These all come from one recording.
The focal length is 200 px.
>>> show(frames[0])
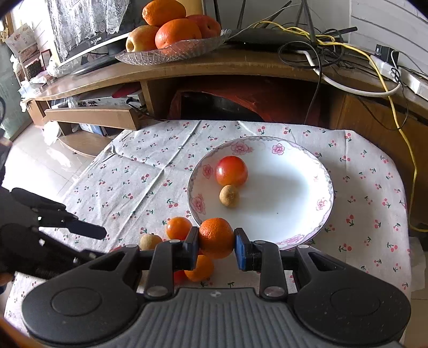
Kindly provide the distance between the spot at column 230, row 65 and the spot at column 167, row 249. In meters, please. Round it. 0.30 m
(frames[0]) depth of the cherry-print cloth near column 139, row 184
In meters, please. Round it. 0.31 m
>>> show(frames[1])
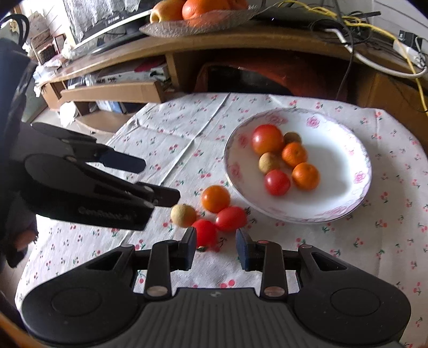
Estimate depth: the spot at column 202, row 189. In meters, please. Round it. 0.25 m
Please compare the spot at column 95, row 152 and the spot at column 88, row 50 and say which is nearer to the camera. The spot at column 95, row 152
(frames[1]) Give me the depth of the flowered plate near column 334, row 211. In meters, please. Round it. 0.17 m
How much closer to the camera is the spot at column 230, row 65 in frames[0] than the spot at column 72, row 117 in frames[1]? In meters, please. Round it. 0.54 m
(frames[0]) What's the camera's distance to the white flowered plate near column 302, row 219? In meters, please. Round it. 0.22 m
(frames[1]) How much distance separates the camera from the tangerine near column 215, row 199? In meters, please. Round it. 0.21 m
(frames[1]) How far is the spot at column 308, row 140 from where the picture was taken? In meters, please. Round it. 0.26 m
